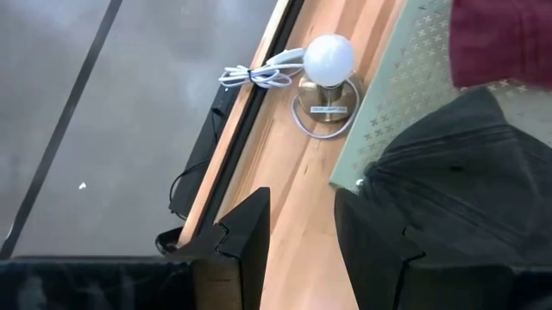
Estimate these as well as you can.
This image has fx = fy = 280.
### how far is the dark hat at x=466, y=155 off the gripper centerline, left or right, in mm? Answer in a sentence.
The sideways correction needed to align the end effector with the dark hat at x=466, y=155 is 133 millimetres to the right.

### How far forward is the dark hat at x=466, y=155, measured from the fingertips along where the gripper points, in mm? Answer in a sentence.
For the fingertips to be even with the dark hat at x=466, y=155, the arm must advance 102 millimetres.

